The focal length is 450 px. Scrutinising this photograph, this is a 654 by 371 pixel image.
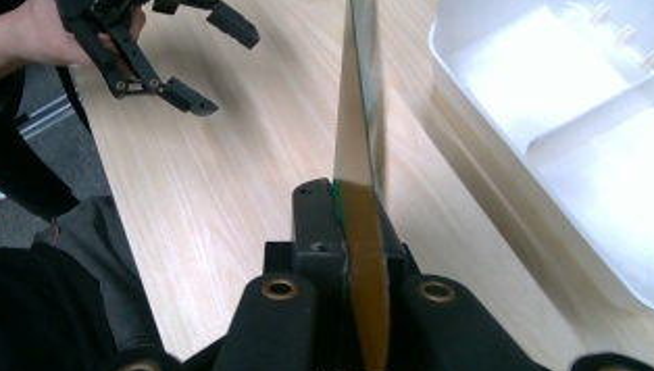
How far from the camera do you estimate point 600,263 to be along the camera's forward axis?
0.260 m

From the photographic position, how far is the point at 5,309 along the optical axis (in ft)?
1.229

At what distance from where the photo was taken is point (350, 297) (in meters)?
0.080

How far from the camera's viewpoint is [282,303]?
0.220 feet

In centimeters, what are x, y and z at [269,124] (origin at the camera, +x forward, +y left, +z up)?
(37.8, 4.9, 5.2)

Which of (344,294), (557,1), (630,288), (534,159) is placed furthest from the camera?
(557,1)

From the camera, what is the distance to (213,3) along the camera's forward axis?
32.1cm

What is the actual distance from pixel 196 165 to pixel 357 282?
0.321 m

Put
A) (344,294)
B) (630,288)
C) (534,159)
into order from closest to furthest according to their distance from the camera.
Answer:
(344,294), (630,288), (534,159)

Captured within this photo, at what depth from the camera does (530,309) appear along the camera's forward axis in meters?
0.298

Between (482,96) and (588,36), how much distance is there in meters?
0.089

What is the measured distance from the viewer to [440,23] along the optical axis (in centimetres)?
32.2

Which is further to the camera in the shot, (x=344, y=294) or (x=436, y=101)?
(x=436, y=101)

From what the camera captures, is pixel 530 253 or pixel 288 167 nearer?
pixel 530 253

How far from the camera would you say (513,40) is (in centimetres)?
36.4

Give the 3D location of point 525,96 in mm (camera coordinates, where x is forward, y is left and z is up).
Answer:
(347, -145, 65)

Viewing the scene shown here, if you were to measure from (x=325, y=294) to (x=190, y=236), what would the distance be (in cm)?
29.6

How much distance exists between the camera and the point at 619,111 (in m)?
0.298

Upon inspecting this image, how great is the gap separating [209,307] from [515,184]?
0.774 feet

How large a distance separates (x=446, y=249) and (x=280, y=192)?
12.9 centimetres

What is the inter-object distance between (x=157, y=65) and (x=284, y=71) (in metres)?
0.130

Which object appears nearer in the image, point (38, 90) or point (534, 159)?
point (534, 159)

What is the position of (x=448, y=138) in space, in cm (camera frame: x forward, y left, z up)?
(34.7, -9.0, 3.5)
